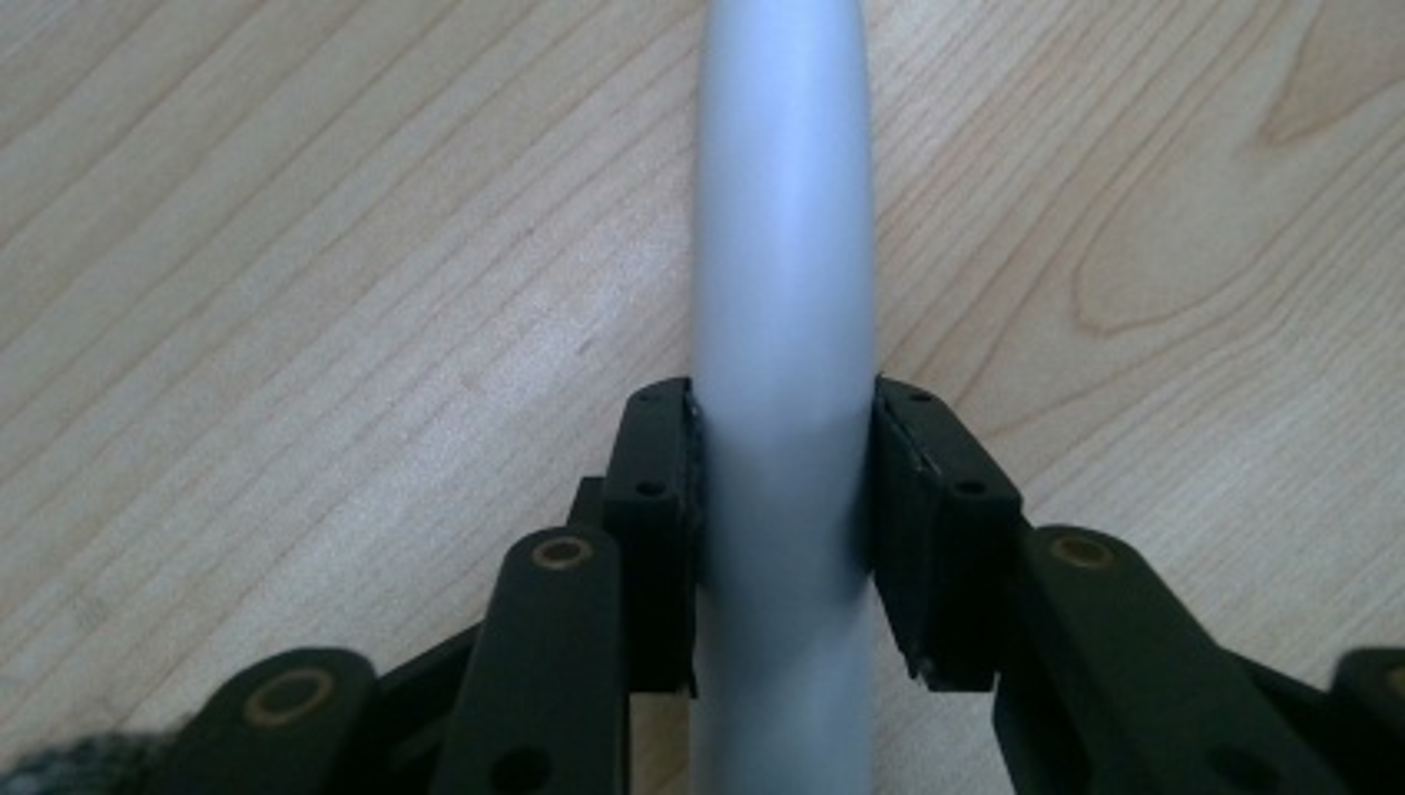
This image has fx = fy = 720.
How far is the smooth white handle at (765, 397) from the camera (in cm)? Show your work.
Actual span ~ 2.0 cm
Edge pixels: (700, 397), (869, 397)
Span in pixels = 869 - 700 = 169 px
Distance from the camera = focal length * actual span / span in pixels = 720 * 2.0 / 169 = 8.5 cm
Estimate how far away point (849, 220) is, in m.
0.086
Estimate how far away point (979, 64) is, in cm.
11.1
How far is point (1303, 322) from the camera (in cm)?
11.4
